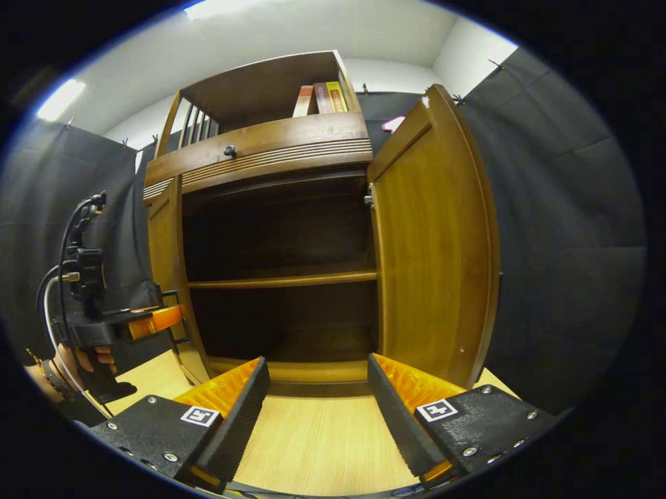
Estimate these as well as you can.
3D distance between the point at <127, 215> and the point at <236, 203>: 97 cm
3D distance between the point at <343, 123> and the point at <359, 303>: 69 cm
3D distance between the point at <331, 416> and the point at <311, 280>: 41 cm
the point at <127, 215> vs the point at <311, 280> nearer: The point at <311, 280>
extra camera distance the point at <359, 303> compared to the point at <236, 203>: 21 cm
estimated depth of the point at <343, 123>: 42 cm
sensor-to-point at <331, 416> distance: 41 cm
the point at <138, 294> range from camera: 87 cm
